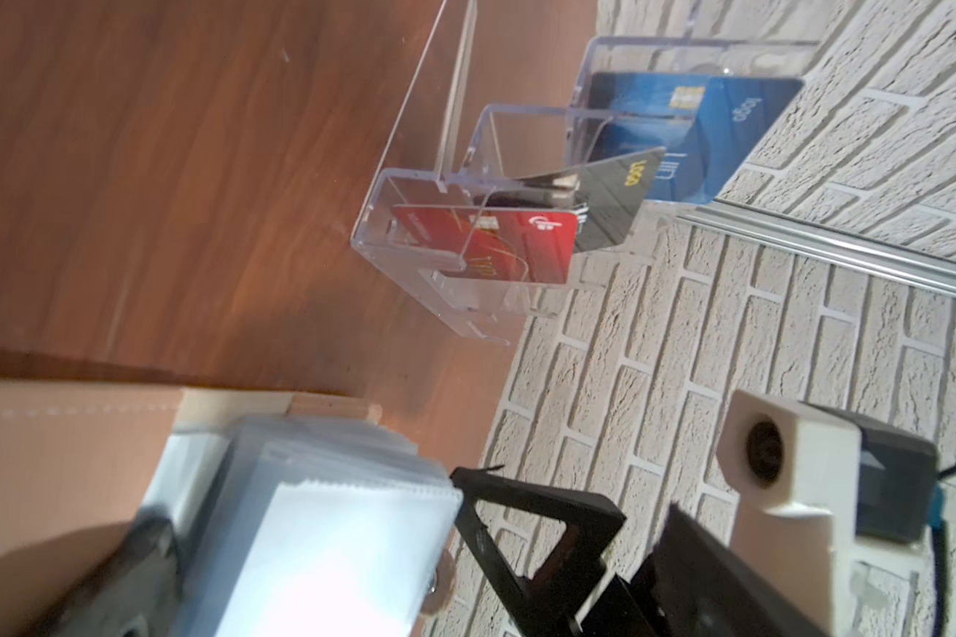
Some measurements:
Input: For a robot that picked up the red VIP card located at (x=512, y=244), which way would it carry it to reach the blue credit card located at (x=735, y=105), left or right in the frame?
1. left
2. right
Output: 2. right
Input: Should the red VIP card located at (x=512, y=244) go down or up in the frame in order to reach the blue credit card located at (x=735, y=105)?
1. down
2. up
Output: 2. up
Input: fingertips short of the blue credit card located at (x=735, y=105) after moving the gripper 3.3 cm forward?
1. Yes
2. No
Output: 1. Yes
